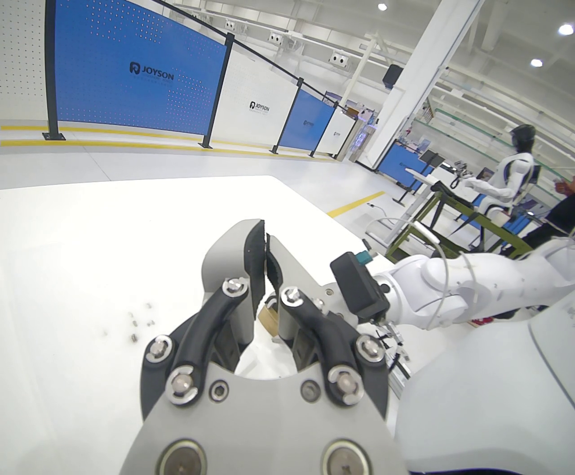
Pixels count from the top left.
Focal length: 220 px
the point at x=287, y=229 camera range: 59.6 centimeters
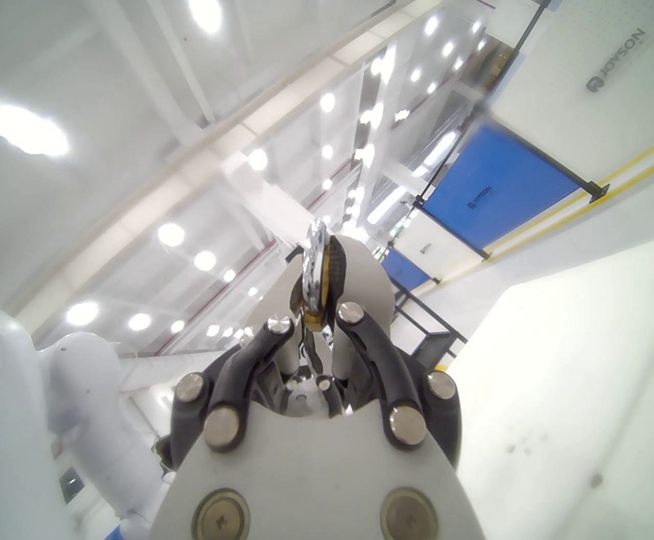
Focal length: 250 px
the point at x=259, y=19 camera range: 233.4 centimeters
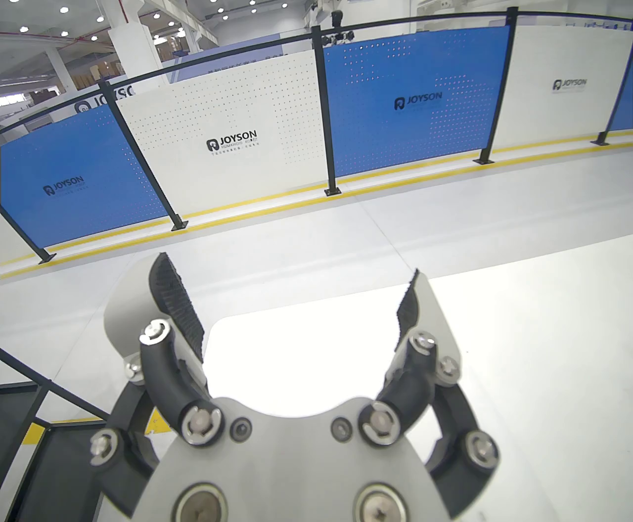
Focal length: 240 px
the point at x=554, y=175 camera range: 175.0 centimeters
